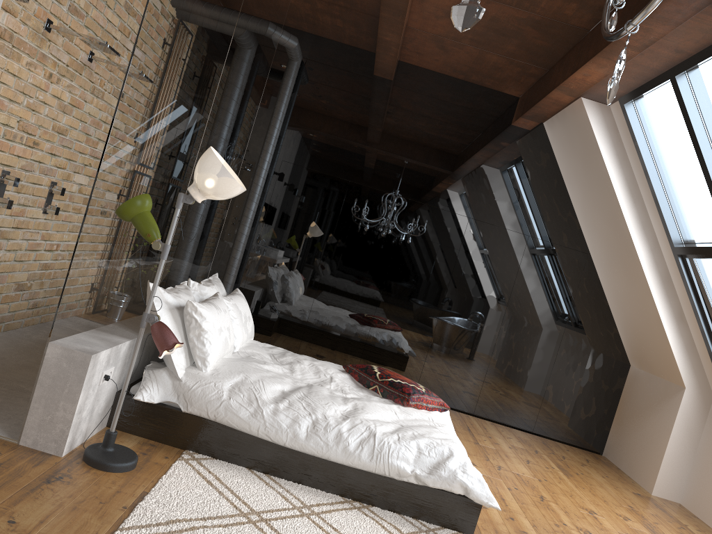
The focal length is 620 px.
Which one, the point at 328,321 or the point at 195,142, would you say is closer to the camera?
the point at 195,142

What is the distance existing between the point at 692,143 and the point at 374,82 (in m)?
3.18

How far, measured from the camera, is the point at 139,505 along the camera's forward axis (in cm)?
259

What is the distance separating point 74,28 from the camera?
4200mm

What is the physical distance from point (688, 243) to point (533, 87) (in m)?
2.03

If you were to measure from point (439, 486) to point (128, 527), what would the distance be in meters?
1.60

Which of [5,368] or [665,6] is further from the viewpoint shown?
[5,368]

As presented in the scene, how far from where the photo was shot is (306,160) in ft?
21.4

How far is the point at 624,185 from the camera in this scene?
543 centimetres

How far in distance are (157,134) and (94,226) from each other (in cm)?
71

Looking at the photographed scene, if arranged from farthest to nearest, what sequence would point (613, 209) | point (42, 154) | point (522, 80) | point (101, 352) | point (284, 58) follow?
point (284, 58) > point (522, 80) > point (613, 209) > point (42, 154) > point (101, 352)

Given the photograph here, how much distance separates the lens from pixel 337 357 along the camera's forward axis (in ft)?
21.5

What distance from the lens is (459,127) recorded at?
6504 millimetres

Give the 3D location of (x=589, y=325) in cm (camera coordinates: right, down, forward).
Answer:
(249, 62, 656)

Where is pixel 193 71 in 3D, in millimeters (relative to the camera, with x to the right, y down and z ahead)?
(-959, -1156, 3641)

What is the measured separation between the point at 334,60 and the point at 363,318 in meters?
2.74

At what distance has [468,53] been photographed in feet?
18.7

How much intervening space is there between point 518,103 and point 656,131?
179cm

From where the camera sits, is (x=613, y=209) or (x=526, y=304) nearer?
(x=613, y=209)

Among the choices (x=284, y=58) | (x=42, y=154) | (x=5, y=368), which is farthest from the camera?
(x=284, y=58)

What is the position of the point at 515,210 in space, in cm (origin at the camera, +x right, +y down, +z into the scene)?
(169, -60, 652)

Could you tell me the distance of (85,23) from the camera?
4.33m

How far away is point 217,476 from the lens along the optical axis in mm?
3110
